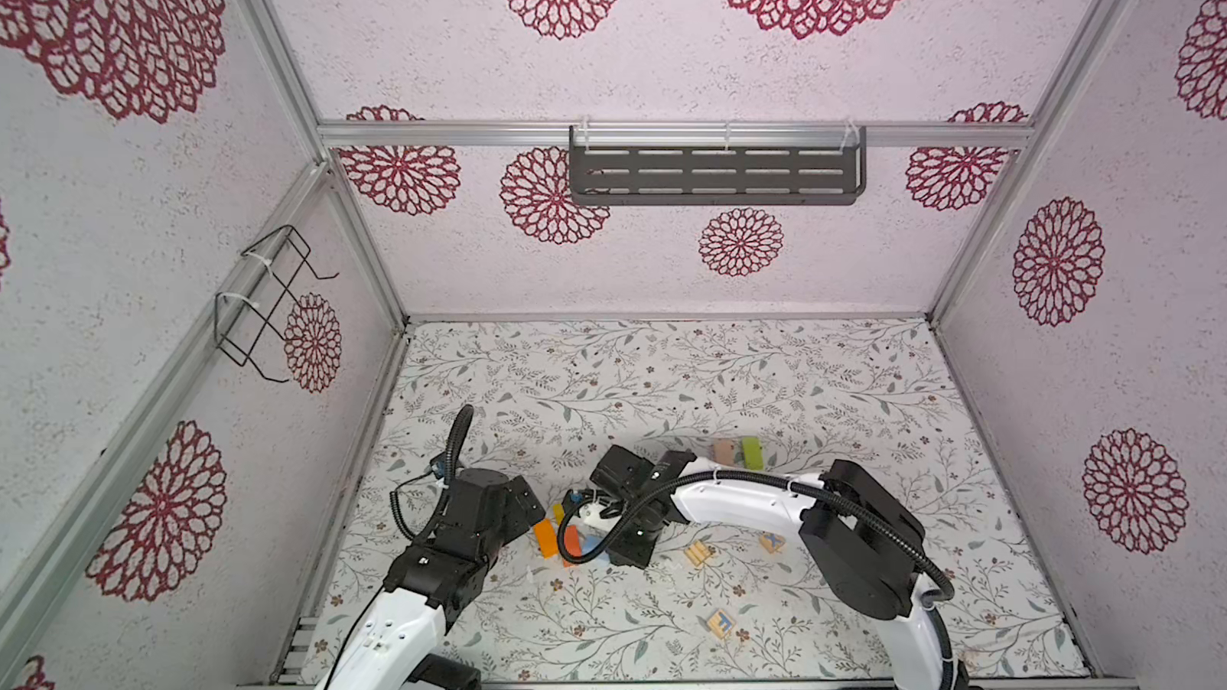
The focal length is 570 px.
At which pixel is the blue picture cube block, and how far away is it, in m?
(720, 623), 0.825 m
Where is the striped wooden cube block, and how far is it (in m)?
(695, 553), 0.893 m
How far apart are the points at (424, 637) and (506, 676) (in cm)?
31.0
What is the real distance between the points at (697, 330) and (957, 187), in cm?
55.6
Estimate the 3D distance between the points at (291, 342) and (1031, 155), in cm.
126.1
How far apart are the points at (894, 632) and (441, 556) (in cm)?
47.0
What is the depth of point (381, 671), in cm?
48.8
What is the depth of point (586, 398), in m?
1.106
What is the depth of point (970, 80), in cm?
90.0
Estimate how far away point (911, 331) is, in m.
1.221
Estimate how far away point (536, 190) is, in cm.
104.8
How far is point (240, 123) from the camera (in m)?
0.784
